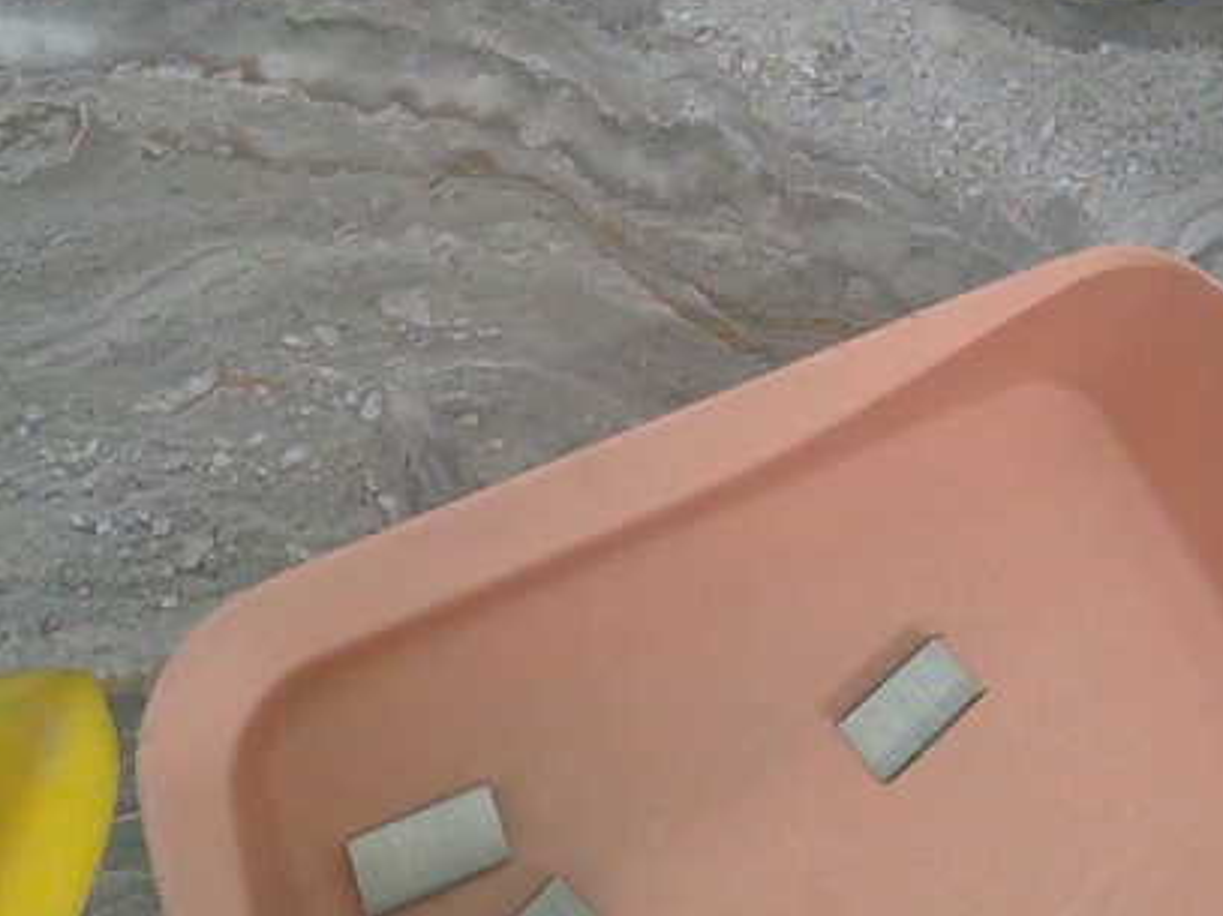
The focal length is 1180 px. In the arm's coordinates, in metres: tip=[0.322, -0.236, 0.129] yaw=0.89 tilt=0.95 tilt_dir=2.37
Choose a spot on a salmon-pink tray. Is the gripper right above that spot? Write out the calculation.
Salmon-pink tray: at (611, 506)
Going straight down, the gripper lands at: (617, 841)
Gap right in the image ≈ -0.004 m
Gap up in the image ≈ 0.049 m
Image right, in the arm's axes = (cos(yaw), sin(yaw)) = (cos(0.89), sin(0.89)) = (0.629, 0.777)
Image up, in the arm's axes = (-sin(yaw), cos(yaw)) = (-0.777, 0.629)
Move = gap right × image right + gap up × image up = -0.004 × (0.629, 0.777) + 0.049 × (-0.777, 0.629) = (-0.041, 0.028) m
New position = tip + move = (0.322, -0.236) + (-0.041, 0.028) = (0.281, -0.208) m
Distance to move = √((-0.041)² + 0.028²) = 0.050 m
Lined up (within 0.02 m)? 0.050 ≥ 0.02, so no
